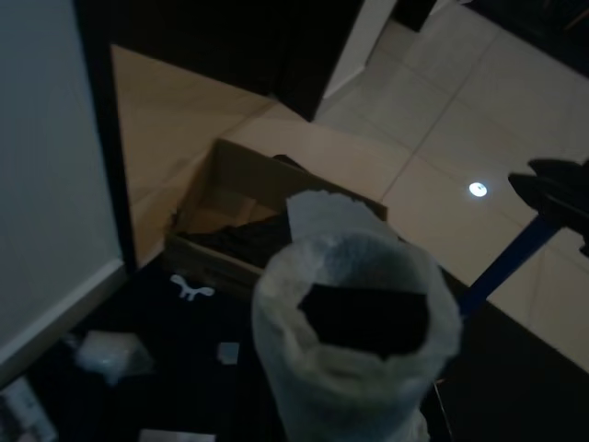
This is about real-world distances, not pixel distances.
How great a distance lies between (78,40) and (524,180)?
0.39 m

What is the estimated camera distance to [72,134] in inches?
15.50

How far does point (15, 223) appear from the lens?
1.316 ft

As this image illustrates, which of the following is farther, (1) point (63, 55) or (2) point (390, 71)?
(2) point (390, 71)

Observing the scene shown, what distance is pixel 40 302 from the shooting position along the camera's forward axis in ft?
1.73

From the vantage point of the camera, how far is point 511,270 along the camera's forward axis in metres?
0.33

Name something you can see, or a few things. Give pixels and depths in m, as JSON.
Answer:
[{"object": "foam-wrapped broom handle", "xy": [354, 341], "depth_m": 0.096}]

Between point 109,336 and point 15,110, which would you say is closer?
point 15,110

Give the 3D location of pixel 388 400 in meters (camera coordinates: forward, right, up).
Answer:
(0.098, 0.024, -0.048)

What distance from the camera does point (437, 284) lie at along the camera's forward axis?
100 millimetres

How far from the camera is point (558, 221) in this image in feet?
0.91

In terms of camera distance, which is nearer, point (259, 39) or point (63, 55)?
point (63, 55)

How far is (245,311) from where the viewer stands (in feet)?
2.36

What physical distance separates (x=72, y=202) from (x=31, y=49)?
0.20 metres

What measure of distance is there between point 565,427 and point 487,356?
188 mm

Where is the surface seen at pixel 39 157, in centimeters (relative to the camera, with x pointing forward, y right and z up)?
(37.6, -25.8, 6.0)

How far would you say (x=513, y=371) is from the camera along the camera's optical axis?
81.1 cm

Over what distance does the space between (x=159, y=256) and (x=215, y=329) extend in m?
0.18
